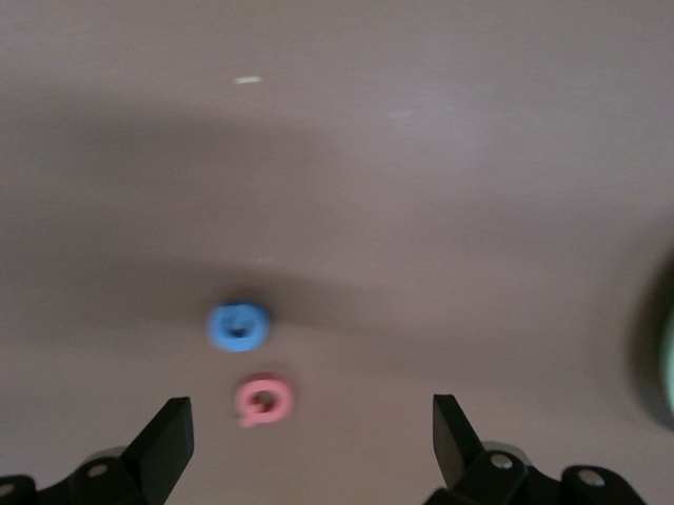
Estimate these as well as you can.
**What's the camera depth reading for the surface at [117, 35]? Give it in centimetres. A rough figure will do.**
20cm.

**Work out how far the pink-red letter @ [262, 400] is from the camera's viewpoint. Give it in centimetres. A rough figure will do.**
26cm.

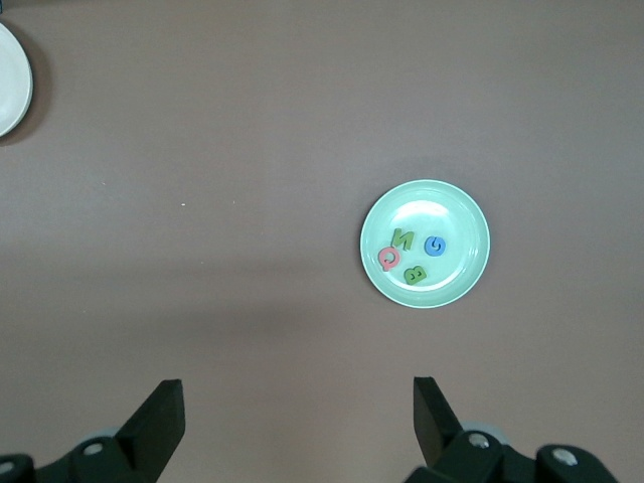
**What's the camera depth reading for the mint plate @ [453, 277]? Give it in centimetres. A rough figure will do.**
62cm.

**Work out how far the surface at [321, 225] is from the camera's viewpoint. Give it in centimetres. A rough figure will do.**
62cm.

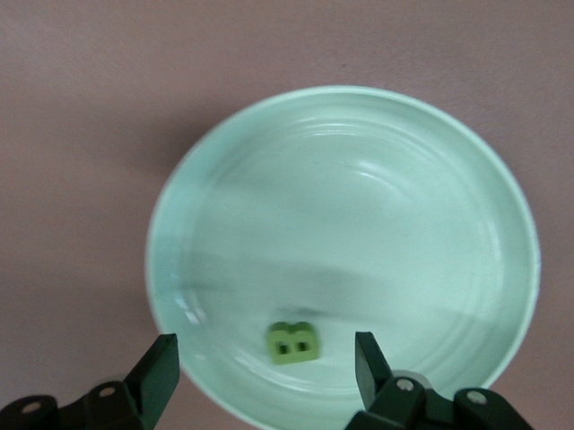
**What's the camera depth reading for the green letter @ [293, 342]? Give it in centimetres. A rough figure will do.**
20cm.

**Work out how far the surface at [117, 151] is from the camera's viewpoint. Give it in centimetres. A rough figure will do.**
20cm.

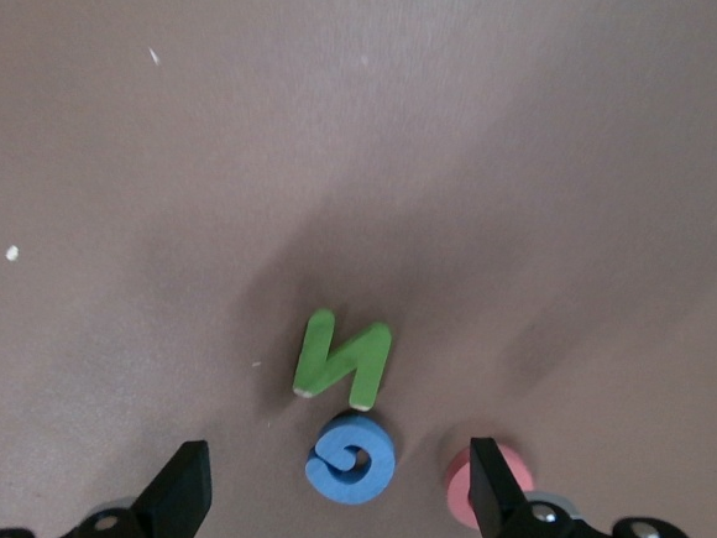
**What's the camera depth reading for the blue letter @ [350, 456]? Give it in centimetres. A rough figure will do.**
17cm.

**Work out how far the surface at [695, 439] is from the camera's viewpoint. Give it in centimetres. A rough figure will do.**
18cm.

